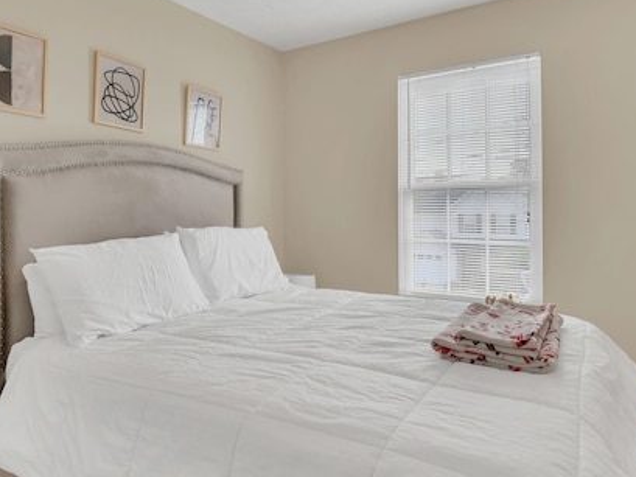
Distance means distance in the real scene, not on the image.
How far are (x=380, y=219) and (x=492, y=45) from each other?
144 centimetres

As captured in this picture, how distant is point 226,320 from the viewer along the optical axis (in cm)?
216

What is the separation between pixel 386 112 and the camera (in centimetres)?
352

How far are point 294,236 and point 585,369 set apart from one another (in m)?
2.73

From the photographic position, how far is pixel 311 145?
3873 millimetres

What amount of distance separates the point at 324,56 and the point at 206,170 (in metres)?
1.48

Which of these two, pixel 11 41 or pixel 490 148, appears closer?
pixel 11 41

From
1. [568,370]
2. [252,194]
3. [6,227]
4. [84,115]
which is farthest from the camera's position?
[252,194]

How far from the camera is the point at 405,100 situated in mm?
3441

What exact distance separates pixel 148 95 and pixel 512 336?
2.49 m

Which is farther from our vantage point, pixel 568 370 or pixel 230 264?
pixel 230 264

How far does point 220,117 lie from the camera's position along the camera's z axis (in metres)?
3.39

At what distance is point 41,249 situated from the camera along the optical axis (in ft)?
6.87

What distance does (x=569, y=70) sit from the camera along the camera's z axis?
283 cm

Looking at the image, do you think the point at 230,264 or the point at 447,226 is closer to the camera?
the point at 230,264

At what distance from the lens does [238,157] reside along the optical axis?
3590 mm

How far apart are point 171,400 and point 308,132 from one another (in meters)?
2.90

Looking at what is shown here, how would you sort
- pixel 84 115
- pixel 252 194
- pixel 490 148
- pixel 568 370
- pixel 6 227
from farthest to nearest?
1. pixel 252 194
2. pixel 490 148
3. pixel 84 115
4. pixel 6 227
5. pixel 568 370

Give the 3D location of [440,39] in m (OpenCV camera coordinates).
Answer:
(0.88, -1.43, 3.24)

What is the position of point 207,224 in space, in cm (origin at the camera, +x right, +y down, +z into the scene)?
(-75, -10, 314)

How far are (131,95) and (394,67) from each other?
6.23ft

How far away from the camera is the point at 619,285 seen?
9.12ft

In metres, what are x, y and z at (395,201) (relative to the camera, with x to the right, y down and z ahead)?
(0.59, -0.29, 3.51)
